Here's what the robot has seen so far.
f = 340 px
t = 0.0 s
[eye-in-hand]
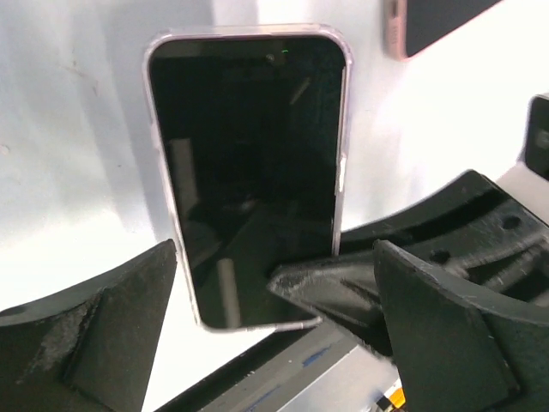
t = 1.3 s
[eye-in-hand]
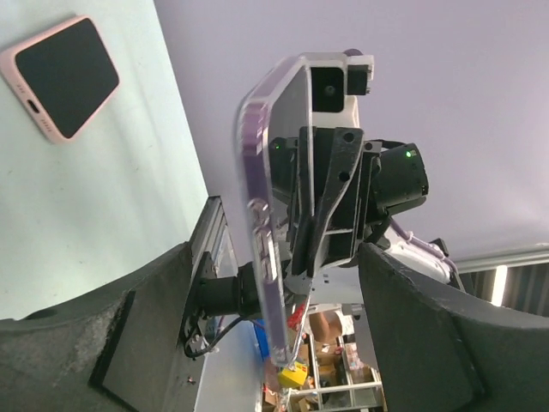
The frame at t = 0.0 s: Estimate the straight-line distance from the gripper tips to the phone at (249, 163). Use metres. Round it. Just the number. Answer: 0.04
